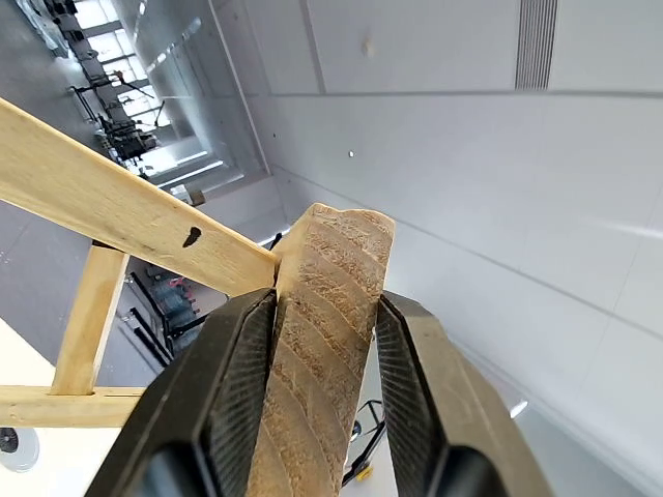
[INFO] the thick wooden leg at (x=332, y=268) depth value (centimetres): 10
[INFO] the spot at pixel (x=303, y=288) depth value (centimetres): 9
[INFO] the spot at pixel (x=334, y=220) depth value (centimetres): 11
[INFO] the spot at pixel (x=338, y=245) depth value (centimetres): 10
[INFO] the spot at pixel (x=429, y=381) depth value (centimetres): 6
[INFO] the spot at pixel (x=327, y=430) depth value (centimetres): 9
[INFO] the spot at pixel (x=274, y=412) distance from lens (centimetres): 9
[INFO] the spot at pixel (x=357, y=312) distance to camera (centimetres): 10
